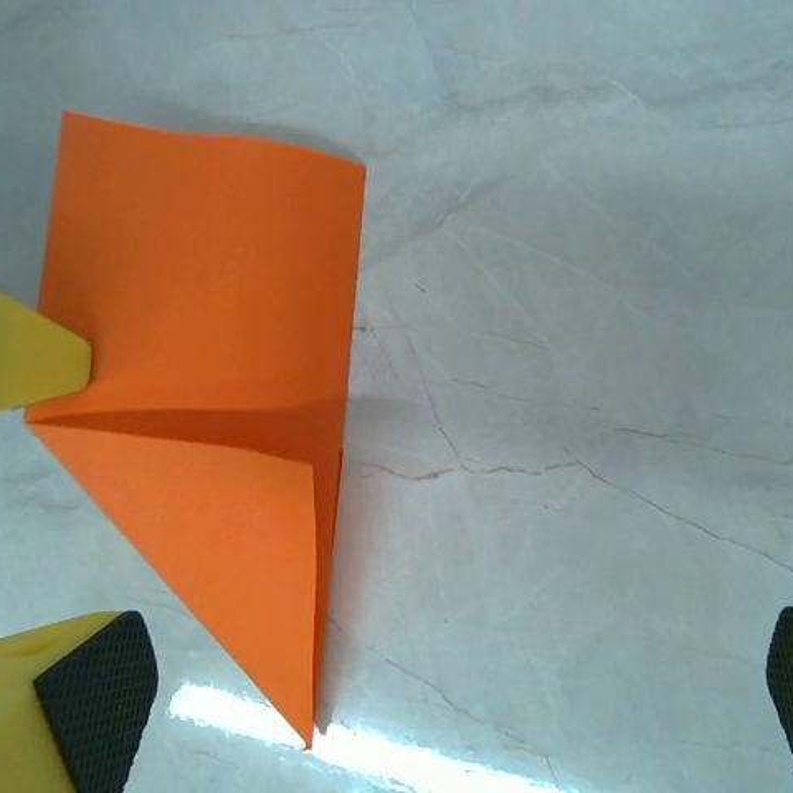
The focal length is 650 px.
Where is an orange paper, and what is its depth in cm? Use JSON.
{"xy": [202, 255], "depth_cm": 21.2}
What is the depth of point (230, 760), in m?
0.210
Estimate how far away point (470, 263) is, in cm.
21.2
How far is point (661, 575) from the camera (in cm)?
18.9
